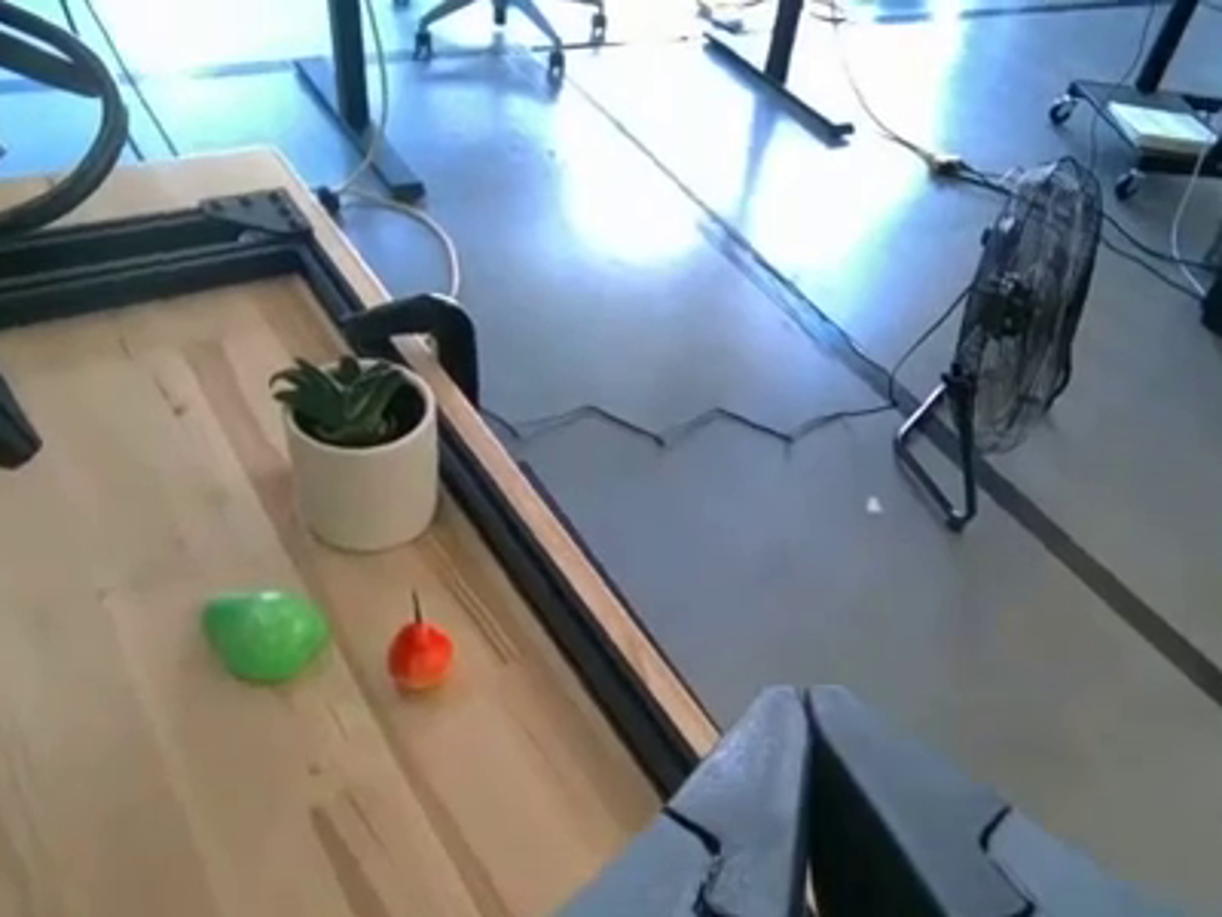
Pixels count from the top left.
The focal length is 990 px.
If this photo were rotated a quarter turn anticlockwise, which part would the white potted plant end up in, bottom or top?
bottom
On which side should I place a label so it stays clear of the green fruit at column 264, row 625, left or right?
right
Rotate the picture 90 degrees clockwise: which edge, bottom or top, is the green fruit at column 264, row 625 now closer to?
top
